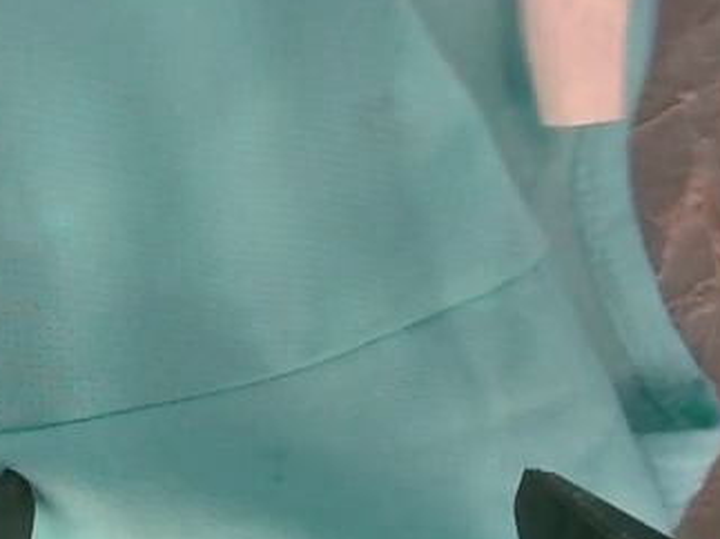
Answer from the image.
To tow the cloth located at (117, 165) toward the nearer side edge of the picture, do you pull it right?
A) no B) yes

A

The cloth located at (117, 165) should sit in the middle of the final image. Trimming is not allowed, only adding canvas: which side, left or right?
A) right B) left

B

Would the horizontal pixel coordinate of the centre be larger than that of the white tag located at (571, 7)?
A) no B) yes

A

